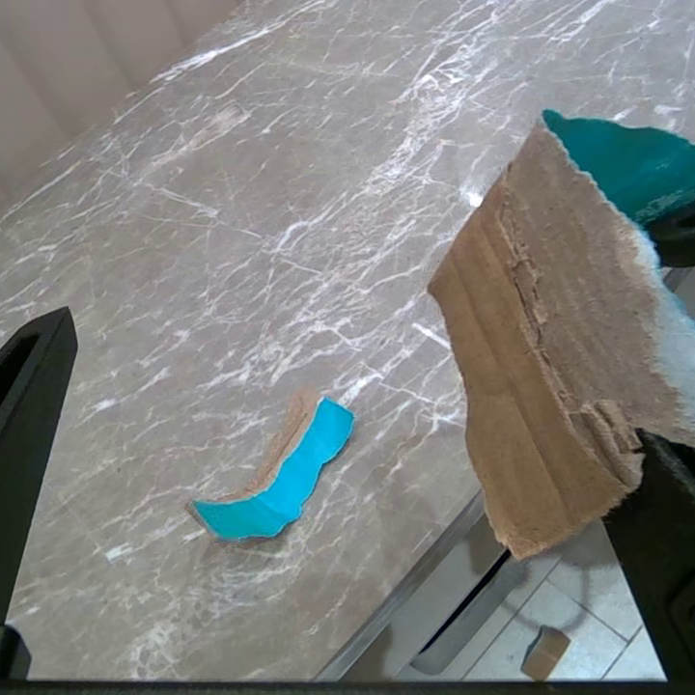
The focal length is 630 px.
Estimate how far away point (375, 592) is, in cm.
29.8
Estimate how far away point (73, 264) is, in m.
0.517
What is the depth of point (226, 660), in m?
0.302
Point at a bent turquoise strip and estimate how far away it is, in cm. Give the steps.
Location: (286, 476)
Opposite edges: (217, 538), (348, 409)
Span in pixels = sqrt((348 - 217)^2 + (538 - 409)^2) = 184 px
Actual span: about 9.9 cm
Depth = focal length * actual span / span in pixels = 630 * 9.9 / 184 = 33.9 cm
